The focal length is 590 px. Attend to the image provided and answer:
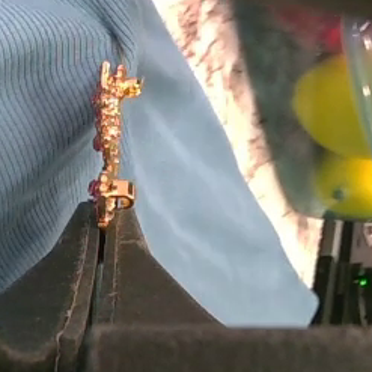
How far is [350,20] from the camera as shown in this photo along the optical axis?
0.13m

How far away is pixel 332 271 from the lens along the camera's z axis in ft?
1.50

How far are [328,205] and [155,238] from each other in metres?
0.18

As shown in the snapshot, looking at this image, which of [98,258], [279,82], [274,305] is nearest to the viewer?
[98,258]

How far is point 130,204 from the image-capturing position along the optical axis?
136 millimetres

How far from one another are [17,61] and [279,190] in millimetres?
260

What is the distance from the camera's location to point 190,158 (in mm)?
250

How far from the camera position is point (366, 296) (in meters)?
0.46

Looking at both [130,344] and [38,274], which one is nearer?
[130,344]

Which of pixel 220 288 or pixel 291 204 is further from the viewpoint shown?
pixel 291 204

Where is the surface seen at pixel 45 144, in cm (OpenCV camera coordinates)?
(-3.4, -1.0, 14.2)

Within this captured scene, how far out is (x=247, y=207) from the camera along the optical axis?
296mm

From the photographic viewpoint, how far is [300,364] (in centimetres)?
3.4

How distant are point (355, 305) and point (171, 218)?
0.878 ft

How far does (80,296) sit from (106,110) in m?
0.05

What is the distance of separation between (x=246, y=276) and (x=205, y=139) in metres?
0.07

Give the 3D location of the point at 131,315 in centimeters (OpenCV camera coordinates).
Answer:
(-0.8, 1.8, 8.2)

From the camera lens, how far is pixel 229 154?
282 mm

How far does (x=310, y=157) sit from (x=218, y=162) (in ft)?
0.37

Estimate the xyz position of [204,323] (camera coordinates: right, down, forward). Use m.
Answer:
(0.002, 0.018, 0.080)

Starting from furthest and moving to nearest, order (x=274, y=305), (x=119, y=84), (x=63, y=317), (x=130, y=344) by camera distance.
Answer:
(x=274, y=305), (x=119, y=84), (x=63, y=317), (x=130, y=344)

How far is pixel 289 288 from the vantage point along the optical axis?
33.7 centimetres

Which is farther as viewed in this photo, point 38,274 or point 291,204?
point 291,204
